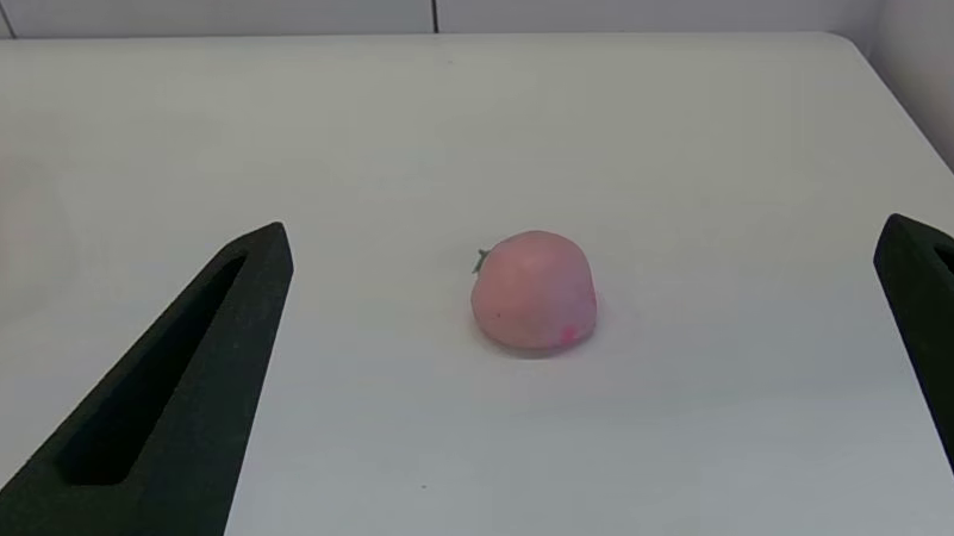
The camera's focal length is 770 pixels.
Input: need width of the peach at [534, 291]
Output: I'd say 0.057m.
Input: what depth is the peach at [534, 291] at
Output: I'd say 0.339m.
